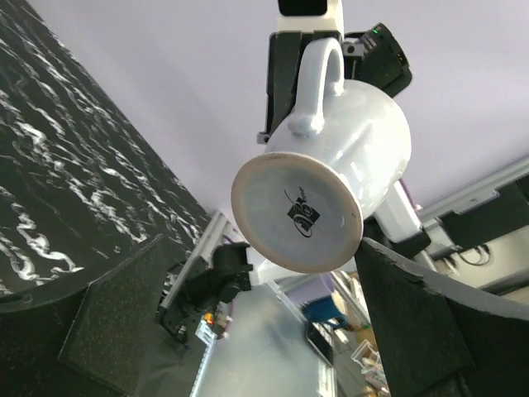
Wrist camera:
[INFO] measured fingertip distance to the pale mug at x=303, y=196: 1.2 in
